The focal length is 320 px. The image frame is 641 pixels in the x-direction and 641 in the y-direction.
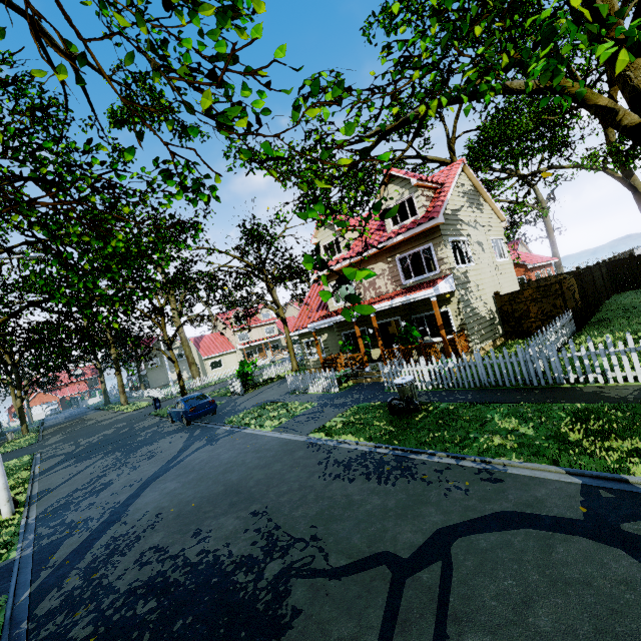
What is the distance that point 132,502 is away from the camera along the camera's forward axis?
29.0ft

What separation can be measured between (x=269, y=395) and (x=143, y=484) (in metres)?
9.91

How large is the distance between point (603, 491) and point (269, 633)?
16.1 feet

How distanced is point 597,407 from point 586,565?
4.41 metres

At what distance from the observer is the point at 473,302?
14.7m

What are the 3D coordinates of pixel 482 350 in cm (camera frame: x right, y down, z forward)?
(728, 133, 1443)

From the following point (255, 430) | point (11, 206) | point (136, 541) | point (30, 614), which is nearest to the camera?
point (11, 206)

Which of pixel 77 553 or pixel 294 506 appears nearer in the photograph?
pixel 294 506

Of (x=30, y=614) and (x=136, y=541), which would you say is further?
(x=136, y=541)

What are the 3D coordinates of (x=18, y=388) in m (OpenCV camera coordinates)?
(-36.54, 8.18, 38.78)

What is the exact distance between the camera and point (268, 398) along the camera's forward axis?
18.7 metres

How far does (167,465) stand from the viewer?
11.4m

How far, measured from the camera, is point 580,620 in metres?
3.04

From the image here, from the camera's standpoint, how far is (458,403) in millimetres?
9477

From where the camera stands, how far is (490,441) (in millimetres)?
6883

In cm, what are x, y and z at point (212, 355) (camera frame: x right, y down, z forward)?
(-1586, 509, 4722)

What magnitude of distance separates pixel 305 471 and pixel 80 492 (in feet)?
28.5

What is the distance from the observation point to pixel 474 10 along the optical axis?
3.14 meters

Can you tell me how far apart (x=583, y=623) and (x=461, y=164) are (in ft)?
57.8

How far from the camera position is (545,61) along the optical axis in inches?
106

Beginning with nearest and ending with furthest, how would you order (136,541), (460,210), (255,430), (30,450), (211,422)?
1. (136,541)
2. (255,430)
3. (460,210)
4. (211,422)
5. (30,450)

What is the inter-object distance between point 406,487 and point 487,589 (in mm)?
2464
